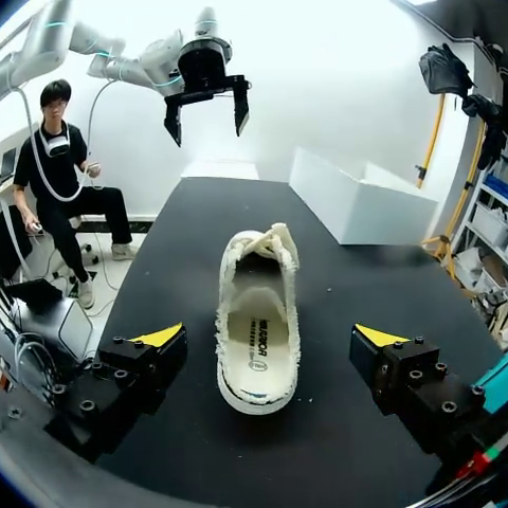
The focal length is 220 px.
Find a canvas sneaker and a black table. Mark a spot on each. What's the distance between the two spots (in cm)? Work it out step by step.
Canvas sneaker: at (257, 307), depth ≈ 22.6 cm
Black table: at (376, 286), depth ≈ 35.9 cm
Difference in the image plane ≈ 19.8 cm
Depth difference = 35.9 − 22.6 = 13.3 cm
Straight-line distance = √(difference in the image plane² + depth difference²) = √(19.8² + 13.3²) = 23.9 cm
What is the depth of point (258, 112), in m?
1.326
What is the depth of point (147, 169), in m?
1.455
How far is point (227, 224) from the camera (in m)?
0.459
